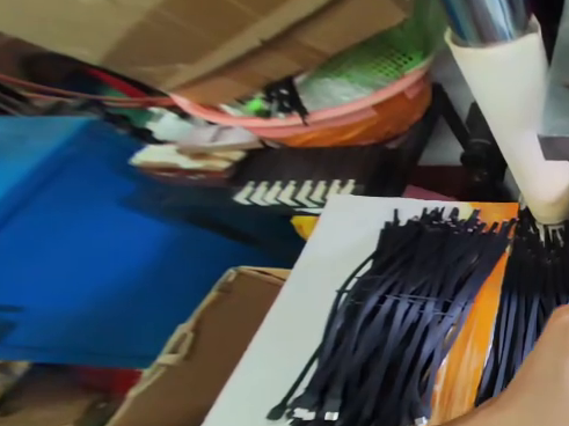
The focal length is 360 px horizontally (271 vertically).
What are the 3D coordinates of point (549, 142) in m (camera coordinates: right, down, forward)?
(0.106, -0.060, 0.185)

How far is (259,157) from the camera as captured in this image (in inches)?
32.10

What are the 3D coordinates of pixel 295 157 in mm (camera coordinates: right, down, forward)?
(1, -119, 776)

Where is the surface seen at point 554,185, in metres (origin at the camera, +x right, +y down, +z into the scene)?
(0.202, -0.058, 0.337)

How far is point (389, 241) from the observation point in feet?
1.539

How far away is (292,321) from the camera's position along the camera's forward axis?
48.7 centimetres

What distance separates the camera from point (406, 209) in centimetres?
51.7

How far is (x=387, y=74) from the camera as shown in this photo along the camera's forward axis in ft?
2.137

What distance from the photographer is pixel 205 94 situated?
0.760 m

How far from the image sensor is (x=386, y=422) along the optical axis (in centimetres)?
31.5

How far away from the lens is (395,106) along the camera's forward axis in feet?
2.193

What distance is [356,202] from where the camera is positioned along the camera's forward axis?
57.2 centimetres
